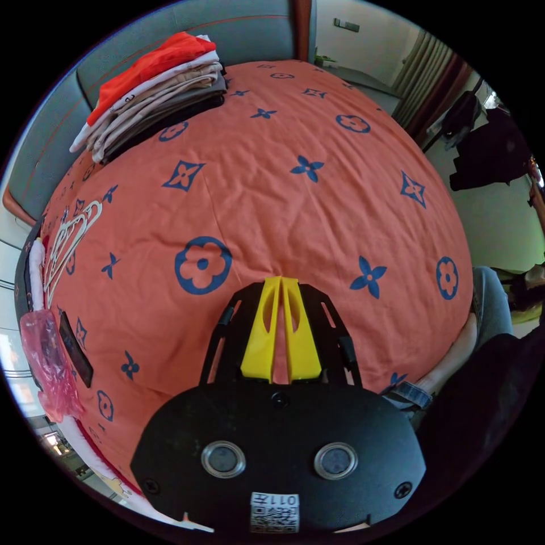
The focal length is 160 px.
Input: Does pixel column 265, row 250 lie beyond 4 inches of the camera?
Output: Yes.
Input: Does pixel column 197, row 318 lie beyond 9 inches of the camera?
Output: No.
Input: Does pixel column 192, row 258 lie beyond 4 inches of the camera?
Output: Yes.
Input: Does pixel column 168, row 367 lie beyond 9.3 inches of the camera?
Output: No.
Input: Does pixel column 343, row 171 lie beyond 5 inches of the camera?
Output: Yes.
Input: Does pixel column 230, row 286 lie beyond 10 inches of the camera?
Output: No.
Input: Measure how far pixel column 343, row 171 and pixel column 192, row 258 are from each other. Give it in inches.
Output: 9.3 inches.
